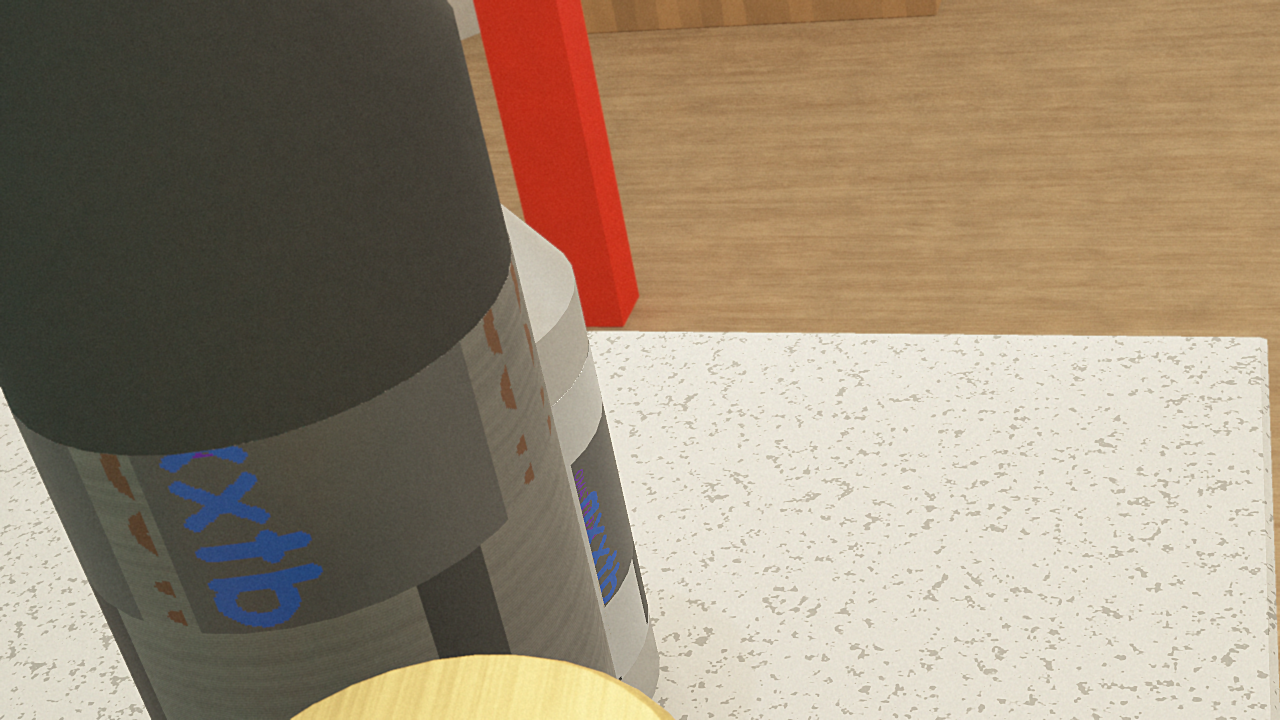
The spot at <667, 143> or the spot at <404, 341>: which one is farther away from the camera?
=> the spot at <667, 143>
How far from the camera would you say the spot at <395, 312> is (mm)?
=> 217mm
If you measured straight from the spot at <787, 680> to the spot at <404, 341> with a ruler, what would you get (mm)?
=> 184mm
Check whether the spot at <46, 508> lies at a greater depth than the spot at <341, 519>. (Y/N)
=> Y
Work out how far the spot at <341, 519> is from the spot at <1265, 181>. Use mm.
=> 2171mm
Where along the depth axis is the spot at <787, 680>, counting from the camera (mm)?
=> 375mm
